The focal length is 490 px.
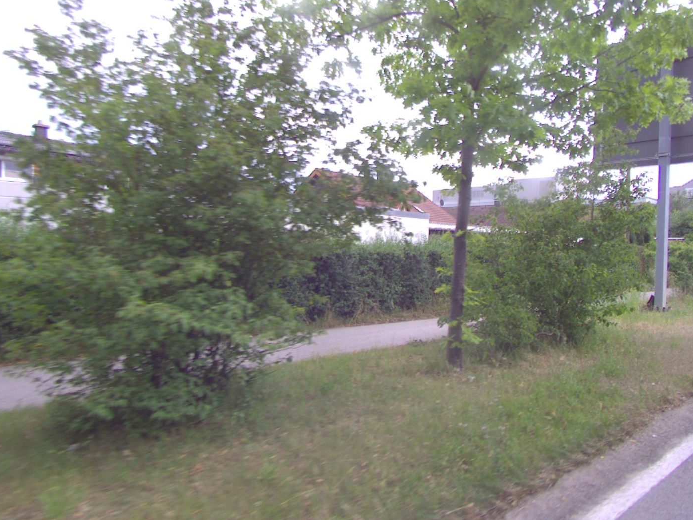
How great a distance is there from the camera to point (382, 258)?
40.3ft

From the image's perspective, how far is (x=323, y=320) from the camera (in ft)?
36.5

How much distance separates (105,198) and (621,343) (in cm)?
739

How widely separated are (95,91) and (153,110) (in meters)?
0.66

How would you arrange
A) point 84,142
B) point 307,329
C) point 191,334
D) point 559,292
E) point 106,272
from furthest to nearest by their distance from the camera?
1. point 307,329
2. point 191,334
3. point 559,292
4. point 84,142
5. point 106,272

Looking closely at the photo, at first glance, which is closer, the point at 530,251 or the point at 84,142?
the point at 84,142

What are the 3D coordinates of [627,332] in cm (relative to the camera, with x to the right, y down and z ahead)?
(491, 122, 865)

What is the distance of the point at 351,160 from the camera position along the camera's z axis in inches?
147

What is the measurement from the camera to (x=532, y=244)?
7.54 m

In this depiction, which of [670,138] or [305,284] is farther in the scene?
[670,138]

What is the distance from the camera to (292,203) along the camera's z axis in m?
3.90

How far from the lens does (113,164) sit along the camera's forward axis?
3.93 m

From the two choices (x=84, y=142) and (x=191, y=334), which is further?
(x=191, y=334)

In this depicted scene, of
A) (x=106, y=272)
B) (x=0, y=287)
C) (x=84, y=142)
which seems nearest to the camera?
(x=106, y=272)

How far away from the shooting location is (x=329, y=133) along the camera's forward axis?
4237 mm

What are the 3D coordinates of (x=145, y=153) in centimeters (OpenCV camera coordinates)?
(-146, -75, 359)

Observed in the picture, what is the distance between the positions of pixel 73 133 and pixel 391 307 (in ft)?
31.8

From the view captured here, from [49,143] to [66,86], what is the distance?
111 centimetres

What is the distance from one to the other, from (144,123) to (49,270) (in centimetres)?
115

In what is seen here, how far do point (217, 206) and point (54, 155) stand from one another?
1.68 meters

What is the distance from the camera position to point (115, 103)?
10.3 ft

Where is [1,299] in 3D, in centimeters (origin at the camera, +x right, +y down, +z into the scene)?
(-227, 25, 326)

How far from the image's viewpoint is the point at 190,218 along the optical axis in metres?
3.73
